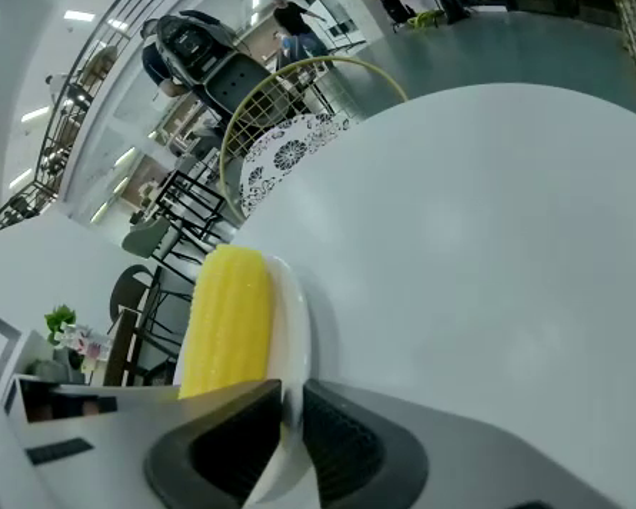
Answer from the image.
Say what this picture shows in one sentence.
A gripper reaches towards a white plate with yellow corn on it, on a white table in a large indoor space.
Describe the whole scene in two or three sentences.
A dark two-fingered gripper is next to a white plate holding a piece of yellow corn on a white table. Behind it is a chair with a yellow wire back and a black-and-white patterned seat, with more chairs and a few people further away. The room is bright, with ceiling lights and a railing on an upper level.
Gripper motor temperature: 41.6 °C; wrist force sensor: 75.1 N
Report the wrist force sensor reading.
The wrist force sensor reads 75.1 N.
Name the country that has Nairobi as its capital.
Nairobi is the capital of Kenya.
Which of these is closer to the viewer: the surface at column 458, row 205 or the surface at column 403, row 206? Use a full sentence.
Of the surface at column 458, row 205 and the surface at column 403, row 206, the one in front from the camera's view is the surface at column 458, row 205.
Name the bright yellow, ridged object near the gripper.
A corn cob
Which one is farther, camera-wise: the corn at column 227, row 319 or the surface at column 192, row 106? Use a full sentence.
For the corn at column 227, row 319 versus the surface at column 192, row 106, the deeper object is the surface at column 192, row 106.
